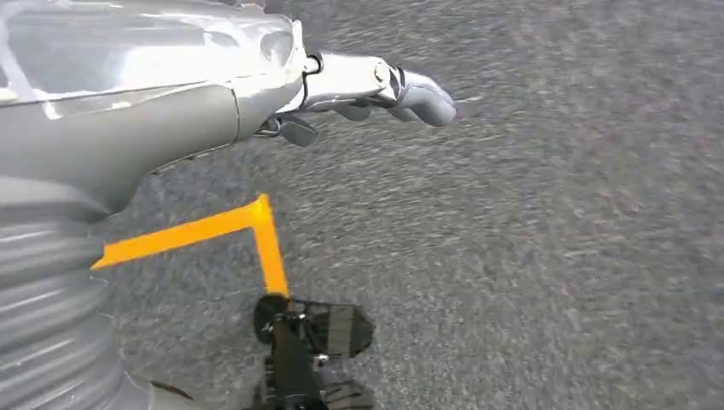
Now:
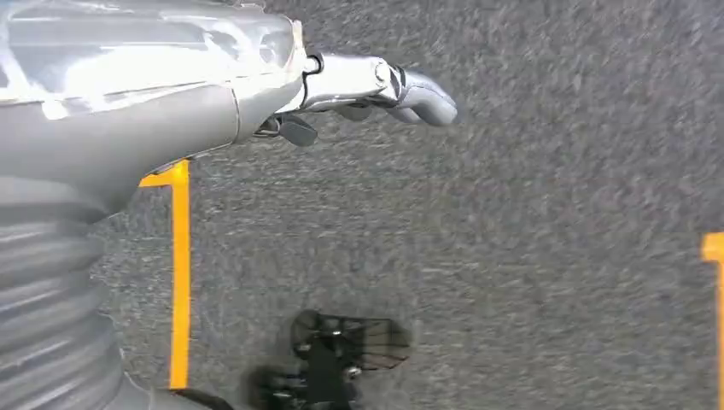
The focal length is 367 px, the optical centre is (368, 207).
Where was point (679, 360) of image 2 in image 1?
[611, 347]
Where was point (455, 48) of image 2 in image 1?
[411, 58]
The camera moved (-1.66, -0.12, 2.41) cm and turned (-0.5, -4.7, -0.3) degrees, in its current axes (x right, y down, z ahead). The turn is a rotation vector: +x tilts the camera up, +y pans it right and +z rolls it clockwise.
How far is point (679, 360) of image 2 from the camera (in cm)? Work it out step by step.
Match in image 1: (611, 347)
Lens distortion: small
Corrected for the turn = (611, 347) rotated by (0.5, 4.7, 0.3) degrees = (655, 353)
Disparity in x = 655 − 679 = -24 px
Pixels from centre = 655 − 368 = 287 px
Depth = (focal length × move right − pixels from centre × move ahead) ÷ disparity = (367 × (-1.66) − 287 × 2.41) ÷ (-24) = (-609.22 − 691.67) ÷ (-24) = -1300.89 ÷ (-24) = 54.2 cm
